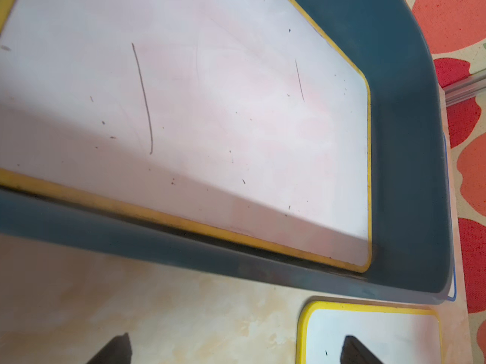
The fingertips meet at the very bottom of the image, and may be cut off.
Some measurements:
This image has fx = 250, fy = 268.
Prompt: Camera view: the yellow-rimmed whiteboard @ [172, 105] left or right of the gripper?
Response: Left, judging by the image.

Prompt: What's the range from the camera to the yellow-rimmed whiteboard @ [172, 105]? Use centimetres. Round it.
Response: Around 14 cm.

